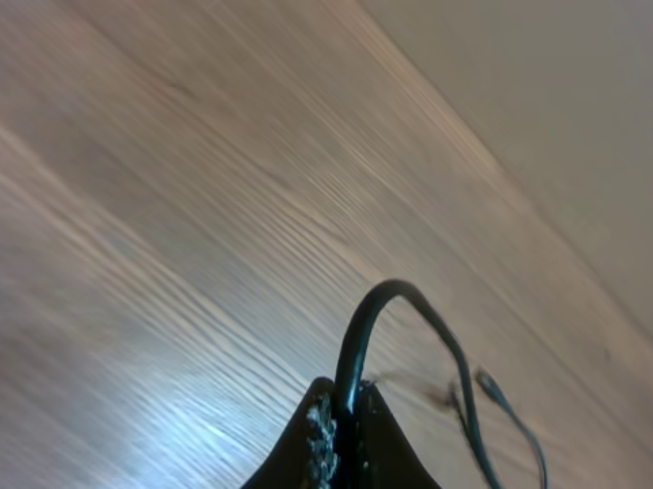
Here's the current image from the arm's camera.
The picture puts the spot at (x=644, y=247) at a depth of 21 inches.
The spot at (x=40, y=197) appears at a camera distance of 12 inches.
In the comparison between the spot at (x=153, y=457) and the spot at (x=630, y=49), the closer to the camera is the spot at (x=153, y=457).
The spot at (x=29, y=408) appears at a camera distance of 10 inches.
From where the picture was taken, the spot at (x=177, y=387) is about 12 inches away.
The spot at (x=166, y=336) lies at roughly 12 inches from the camera.
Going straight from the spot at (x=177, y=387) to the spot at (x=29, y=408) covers 3 inches.
